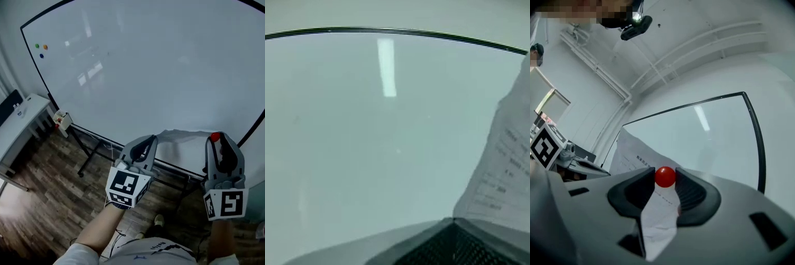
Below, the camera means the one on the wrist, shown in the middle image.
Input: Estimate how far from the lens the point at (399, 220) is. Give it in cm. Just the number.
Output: 25.2
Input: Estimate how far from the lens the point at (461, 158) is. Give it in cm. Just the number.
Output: 27.3
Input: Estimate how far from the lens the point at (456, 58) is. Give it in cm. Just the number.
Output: 34.3
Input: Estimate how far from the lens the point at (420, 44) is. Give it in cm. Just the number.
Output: 35.8
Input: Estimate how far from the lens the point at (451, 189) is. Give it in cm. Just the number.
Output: 26.0
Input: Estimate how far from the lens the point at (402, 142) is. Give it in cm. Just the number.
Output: 28.8
